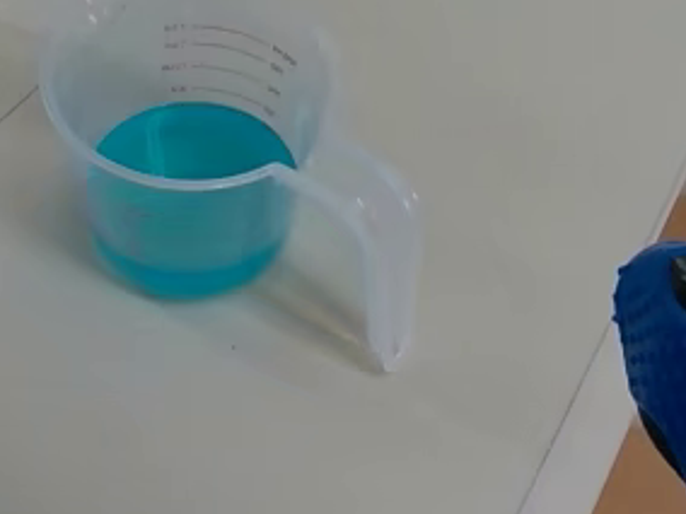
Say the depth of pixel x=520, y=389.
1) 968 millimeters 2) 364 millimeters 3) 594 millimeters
2
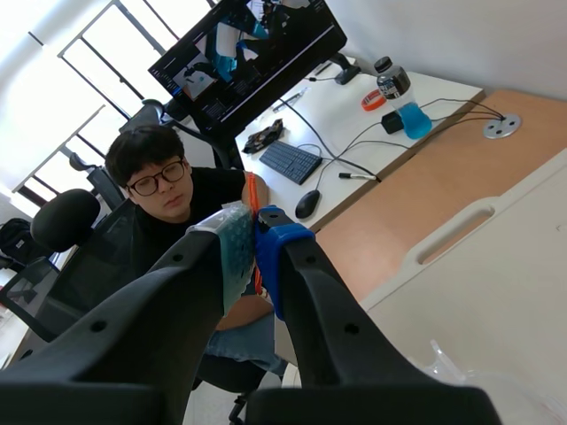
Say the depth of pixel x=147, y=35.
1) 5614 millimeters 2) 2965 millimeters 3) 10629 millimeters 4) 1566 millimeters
2
